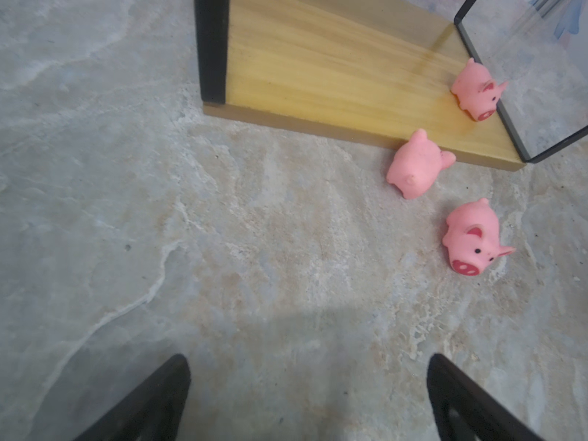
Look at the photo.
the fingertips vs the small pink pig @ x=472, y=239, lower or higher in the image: lower
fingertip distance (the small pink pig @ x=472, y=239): 12.8 cm
